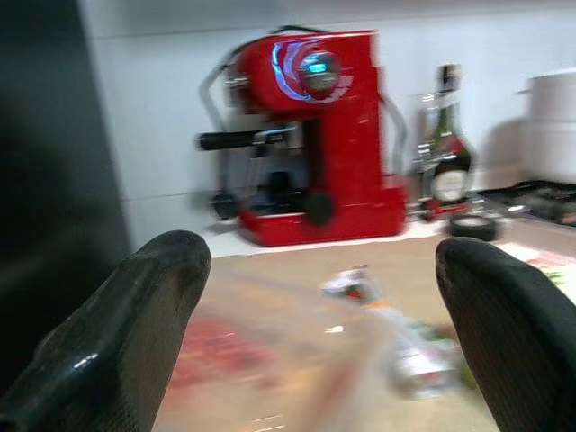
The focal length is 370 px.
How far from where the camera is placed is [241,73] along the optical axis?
49.3cm

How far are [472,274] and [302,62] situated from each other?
1.468ft

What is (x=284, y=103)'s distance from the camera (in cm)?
48.8

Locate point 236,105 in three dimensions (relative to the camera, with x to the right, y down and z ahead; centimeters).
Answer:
(-7.9, -16.5, 53.5)

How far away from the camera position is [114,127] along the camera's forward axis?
0.628 metres

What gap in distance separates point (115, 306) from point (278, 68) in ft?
1.516

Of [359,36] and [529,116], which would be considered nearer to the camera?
[359,36]

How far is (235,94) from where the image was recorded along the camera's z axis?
51.5cm

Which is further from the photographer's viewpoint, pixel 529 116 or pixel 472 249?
pixel 529 116

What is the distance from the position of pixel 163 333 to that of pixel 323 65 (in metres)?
0.465

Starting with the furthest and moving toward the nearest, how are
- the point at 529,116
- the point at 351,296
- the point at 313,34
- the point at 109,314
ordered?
the point at 529,116, the point at 313,34, the point at 351,296, the point at 109,314

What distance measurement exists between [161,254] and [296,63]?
0.448 m

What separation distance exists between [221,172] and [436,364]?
0.444 m

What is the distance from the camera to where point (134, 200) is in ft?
2.200

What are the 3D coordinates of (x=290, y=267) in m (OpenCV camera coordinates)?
(0.000, 0.060, 0.447)

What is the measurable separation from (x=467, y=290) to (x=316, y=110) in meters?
0.449

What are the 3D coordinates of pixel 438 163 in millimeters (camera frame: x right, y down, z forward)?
(249, -93, 614)

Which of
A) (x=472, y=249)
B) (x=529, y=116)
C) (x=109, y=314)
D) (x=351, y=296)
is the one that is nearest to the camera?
(x=109, y=314)

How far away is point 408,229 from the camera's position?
1.817 feet

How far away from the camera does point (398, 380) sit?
24.6 cm

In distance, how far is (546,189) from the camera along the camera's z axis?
1.980 ft

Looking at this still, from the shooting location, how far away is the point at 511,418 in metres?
0.069

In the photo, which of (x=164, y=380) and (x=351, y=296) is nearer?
(x=164, y=380)
